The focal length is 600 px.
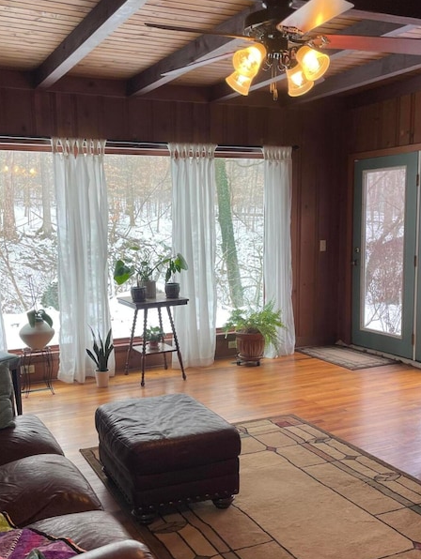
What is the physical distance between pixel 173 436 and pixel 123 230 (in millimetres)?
3279

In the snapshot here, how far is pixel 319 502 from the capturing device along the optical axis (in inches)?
118

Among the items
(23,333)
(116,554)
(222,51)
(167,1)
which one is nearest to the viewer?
(116,554)

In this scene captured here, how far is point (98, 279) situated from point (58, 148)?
3.93 feet

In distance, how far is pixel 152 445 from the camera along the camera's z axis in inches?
108

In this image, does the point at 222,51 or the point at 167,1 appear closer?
the point at 167,1

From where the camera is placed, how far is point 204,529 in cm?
276

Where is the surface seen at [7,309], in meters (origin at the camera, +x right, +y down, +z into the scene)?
(-1.84, 0.27, 5.36)

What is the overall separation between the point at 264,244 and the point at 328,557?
13.3ft

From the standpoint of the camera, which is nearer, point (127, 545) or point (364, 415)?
point (127, 545)

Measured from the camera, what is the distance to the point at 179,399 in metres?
3.37

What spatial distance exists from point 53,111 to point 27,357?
2.21 m

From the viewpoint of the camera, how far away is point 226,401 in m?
4.76

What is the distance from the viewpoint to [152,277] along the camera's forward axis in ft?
18.9

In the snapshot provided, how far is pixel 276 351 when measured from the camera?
628cm

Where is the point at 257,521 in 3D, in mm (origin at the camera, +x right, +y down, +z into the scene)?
(226, 1158, 2818)

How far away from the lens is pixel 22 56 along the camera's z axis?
4615mm

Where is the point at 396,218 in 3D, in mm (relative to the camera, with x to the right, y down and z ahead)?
(1844, -609, 6051)

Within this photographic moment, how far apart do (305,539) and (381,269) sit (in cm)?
406

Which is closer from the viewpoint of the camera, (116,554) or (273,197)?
(116,554)

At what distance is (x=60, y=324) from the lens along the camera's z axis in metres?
5.33

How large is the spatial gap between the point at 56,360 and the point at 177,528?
9.93 ft

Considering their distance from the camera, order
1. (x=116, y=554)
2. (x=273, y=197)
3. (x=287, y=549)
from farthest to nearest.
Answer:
(x=273, y=197) → (x=287, y=549) → (x=116, y=554)
